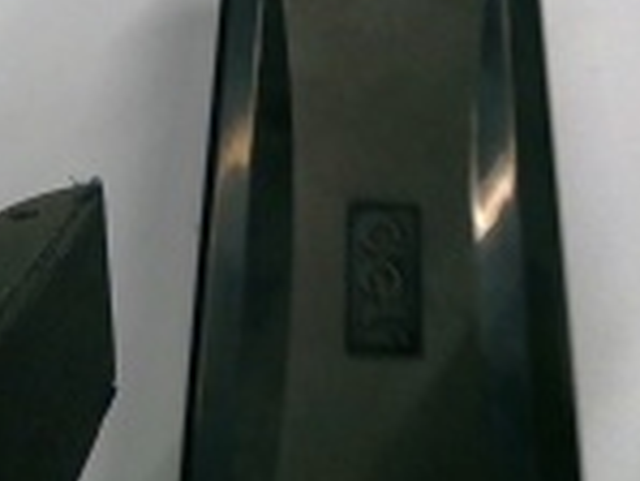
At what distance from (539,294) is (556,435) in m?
0.019

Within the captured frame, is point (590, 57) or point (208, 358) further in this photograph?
point (590, 57)

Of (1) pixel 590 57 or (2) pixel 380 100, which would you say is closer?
(2) pixel 380 100

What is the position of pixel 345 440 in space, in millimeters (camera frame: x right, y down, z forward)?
(3, 24, 113)

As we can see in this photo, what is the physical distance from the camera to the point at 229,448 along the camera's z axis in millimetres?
110

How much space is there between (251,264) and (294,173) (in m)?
0.014

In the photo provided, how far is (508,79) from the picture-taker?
0.135m

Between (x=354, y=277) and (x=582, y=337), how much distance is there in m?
0.049

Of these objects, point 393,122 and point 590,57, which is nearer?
point 393,122

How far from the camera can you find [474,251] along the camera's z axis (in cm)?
12.5

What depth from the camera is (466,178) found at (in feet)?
0.423

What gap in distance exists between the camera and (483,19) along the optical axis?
0.453ft

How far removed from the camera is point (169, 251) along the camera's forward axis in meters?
0.154

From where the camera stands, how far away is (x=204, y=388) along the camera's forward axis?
4.28 inches

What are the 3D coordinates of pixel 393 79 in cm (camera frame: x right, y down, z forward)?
(1.1, -2.3, 13.4)

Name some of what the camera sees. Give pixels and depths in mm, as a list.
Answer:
- black case [384,319]: 121 mm

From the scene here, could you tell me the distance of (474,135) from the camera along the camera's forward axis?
0.131 meters

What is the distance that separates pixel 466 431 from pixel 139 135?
0.079 m
